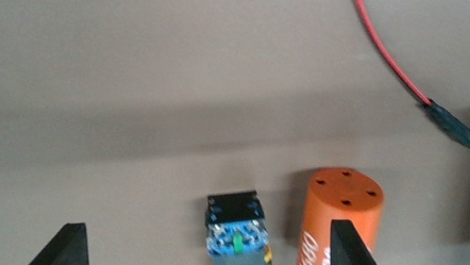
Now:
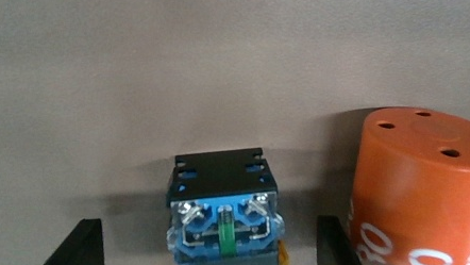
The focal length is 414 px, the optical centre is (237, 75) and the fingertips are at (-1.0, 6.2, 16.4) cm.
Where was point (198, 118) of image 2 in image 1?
[220, 176]
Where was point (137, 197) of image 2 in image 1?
[185, 217]
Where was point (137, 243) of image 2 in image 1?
[185, 241]
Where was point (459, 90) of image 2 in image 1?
[368, 159]
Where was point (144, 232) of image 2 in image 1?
[189, 235]
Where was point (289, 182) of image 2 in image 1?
[271, 209]
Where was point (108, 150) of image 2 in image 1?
[170, 192]
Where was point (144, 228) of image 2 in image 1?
[189, 233]
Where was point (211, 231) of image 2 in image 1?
[230, 240]
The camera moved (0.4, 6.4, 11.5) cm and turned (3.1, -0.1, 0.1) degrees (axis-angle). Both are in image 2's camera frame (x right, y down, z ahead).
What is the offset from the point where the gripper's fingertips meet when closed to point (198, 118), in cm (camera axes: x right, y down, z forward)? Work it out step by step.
Same point in image 1: (220, 176)
Lens distortion: small
Without the rotation = (220, 176) rotated by (-3.1, 0.1, -0.1) degrees = (221, 200)
Shift in y = 200 - 118 = 82 px
Pixels from centre = 200 - 75 = 125 px
Depth = (focal length * move down - pixels from centre * move ahead) / shift = (414 * 6.4 - 125 * 11.5) / 82 = (2649.6 - 1437.5) / 82 = 1212.1 / 82 = 14.8 cm
Right of the camera = (x - centre x) * depth / focal length = (198 - 237) * 14.8 / 414 = -1.4 cm
Down from the camera = (y - centre y) * depth / focal length = (118 - 75) * 14.8 / 414 = 1.5 cm
Offset = (right, down, depth) - fingertips = (-1.4, 1.5, 14.8) - (-1.0, 6.2, 16.4) = (-0.4, -4.7, -1.6) cm
Between the fingers? no
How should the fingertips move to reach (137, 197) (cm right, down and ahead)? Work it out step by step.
Same point in image 1: (185, 217)
Lens distortion: small
Without the rotation = (185, 217) rotated by (-3.1, 0.1, -0.1) degrees = (185, 243)
Shift in x = 185 - 137 = 48 px
Pixels from centre = 185 - 237 = -52 px
Depth = (focal length * move right - pixels from centre * move ahead) / shift = (414 * 0.4 - (-52) * 11.5) / 48 = (165.6 - (-598)) / 48 = 763.6 / 48 = 15.9 cm
Right of the camera = (x - centre x) * depth / focal length = (137 - 237) * 15.9 / 414 = -3.8 cm
Down from the camera = (y - centre y) * depth / focal length = (197 - 75) * 15.9 / 414 = 4.7 cm
Offset = (right, down, depth) - fingertips = (-3.8, 4.7, 15.9) - (-1.0, 6.2, 16.4) = (-2.8, -1.5, -0.5) cm
Between the fingers? maybe
